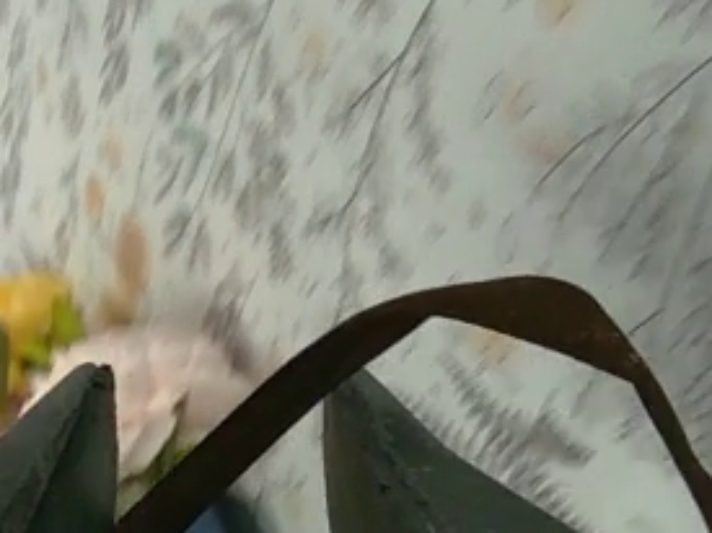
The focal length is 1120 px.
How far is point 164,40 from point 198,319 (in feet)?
0.314

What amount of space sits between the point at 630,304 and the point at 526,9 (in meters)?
0.066

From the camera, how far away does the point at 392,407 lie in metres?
0.127

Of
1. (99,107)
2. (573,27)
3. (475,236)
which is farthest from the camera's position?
(99,107)

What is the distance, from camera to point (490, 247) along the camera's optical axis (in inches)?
10.23

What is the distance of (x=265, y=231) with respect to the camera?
33.8cm

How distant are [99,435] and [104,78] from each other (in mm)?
311

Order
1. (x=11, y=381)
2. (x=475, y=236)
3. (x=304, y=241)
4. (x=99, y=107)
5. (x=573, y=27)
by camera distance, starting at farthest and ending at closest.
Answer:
(x=99, y=107), (x=11, y=381), (x=304, y=241), (x=475, y=236), (x=573, y=27)

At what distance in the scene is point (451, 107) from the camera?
0.265 m

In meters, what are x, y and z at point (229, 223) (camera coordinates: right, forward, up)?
(-0.041, 0.355, 0.014)

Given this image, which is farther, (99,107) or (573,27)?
(99,107)

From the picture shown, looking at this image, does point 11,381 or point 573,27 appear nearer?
point 573,27

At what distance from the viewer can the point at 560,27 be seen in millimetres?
237

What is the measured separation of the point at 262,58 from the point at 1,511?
0.820 feet

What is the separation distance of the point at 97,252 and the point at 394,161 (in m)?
0.197

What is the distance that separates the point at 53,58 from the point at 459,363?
26.4 cm

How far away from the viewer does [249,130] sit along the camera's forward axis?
13.27 inches

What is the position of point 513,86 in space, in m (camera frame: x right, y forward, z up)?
(0.033, 0.248, 0.039)

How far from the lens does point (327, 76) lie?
0.994 feet

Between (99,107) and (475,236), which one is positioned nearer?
(475,236)

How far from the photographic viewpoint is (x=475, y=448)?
27.2cm

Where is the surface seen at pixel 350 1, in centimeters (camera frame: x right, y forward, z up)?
(-0.2, 29.1, 6.9)

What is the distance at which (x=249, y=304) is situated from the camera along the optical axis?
348 mm
